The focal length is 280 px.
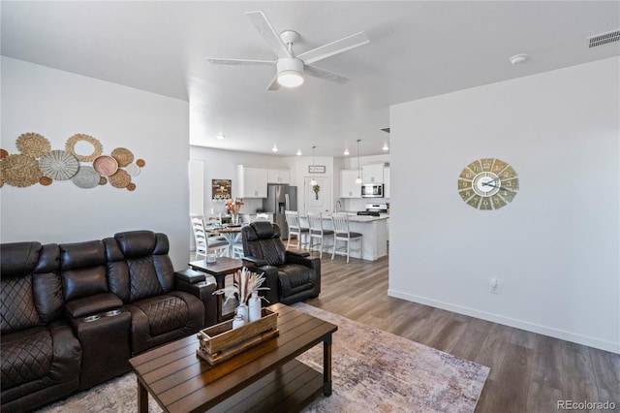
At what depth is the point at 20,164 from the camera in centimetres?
282

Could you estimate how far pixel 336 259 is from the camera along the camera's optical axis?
639 centimetres

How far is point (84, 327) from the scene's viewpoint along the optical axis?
2109 mm

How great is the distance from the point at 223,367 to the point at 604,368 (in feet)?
10.4

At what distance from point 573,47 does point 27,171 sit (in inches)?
208

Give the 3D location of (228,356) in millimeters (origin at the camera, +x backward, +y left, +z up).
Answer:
(-1736, 500, -914)

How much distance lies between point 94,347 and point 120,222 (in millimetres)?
1735

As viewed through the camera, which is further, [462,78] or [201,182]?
[201,182]

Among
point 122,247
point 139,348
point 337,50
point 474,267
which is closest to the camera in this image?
point 337,50

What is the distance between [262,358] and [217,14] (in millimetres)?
2360

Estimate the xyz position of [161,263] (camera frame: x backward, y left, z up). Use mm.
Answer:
(-3088, 1614, -615)

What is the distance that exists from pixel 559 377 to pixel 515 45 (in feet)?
9.20

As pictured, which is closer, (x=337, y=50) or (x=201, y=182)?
(x=337, y=50)

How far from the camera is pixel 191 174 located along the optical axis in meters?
7.38

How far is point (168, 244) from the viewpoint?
322cm

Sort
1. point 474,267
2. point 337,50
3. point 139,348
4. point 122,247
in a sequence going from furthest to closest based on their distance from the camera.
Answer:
point 474,267
point 122,247
point 139,348
point 337,50

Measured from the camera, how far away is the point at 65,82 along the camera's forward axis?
305 centimetres

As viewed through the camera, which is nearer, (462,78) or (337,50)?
(337,50)

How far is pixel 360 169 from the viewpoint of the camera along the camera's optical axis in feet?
30.3

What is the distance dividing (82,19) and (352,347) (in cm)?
352

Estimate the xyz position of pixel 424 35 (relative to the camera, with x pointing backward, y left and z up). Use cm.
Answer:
(-230, -93, 138)

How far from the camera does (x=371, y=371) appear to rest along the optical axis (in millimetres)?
2383

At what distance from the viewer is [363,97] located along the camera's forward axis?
12.4ft
